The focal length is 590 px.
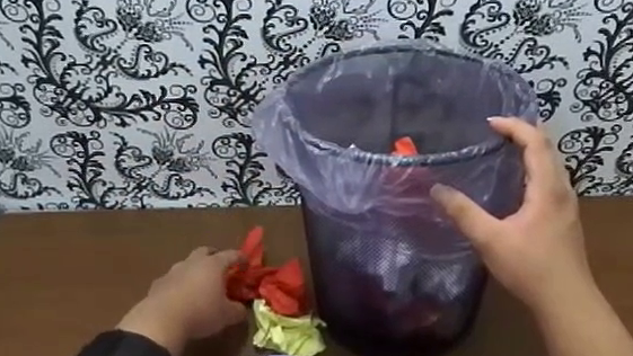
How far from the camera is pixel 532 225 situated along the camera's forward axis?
43.0 cm

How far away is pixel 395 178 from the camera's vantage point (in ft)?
1.474

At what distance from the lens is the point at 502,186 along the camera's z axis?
47.0 cm

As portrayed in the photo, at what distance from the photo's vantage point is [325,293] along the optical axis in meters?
0.634

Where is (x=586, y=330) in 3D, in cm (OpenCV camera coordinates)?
(18.8, 10.6, 40.1)

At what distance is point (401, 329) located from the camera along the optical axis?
0.599 m

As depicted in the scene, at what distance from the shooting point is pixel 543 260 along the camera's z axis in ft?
1.385

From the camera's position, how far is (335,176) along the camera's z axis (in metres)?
0.468

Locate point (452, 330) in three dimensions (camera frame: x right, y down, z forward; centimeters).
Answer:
(14.4, 16.2, 61.7)

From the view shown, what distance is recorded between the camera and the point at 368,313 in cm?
59.8

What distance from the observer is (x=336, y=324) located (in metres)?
0.650
